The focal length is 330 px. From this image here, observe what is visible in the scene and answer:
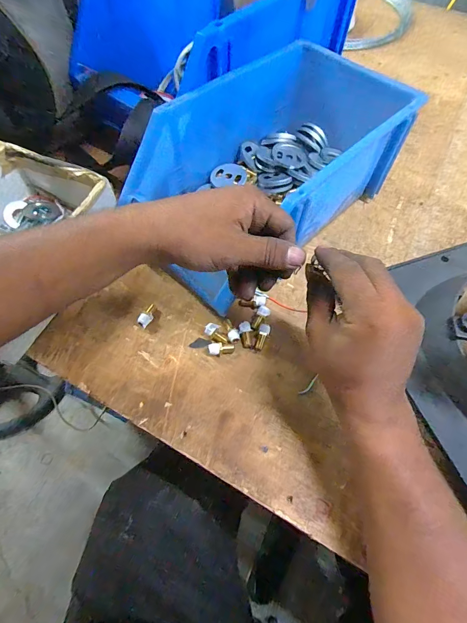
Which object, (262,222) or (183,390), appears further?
(183,390)

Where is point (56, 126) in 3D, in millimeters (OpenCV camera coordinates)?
(-250, -261, 460)

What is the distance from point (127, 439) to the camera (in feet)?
3.50

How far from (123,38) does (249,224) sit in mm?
417

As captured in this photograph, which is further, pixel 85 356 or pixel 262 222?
pixel 85 356

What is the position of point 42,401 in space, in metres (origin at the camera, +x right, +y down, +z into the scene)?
(-0.649, 0.305, 1.106)

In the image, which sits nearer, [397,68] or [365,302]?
[365,302]

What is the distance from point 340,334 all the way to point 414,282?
0.22m

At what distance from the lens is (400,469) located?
0.729 feet

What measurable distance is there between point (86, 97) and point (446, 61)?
0.75 meters

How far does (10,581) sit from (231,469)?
3.305 feet

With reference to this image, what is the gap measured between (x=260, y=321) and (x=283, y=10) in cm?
41.1

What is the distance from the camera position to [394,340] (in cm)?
20.9

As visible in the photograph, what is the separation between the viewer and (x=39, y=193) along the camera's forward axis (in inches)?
17.21

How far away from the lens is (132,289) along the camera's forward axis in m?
0.39

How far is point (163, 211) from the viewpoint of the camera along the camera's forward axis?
0.734ft

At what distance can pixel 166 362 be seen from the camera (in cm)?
34.6

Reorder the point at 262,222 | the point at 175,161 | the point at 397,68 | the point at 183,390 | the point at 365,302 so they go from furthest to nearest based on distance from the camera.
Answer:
the point at 397,68
the point at 175,161
the point at 183,390
the point at 262,222
the point at 365,302

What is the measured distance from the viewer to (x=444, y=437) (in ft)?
0.99

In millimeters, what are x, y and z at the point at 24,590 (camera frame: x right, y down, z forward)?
(-562, 749, 878)

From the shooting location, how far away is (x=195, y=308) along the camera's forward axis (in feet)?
1.25

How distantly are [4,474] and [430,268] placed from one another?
127.7 centimetres

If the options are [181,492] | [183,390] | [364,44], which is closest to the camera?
[183,390]
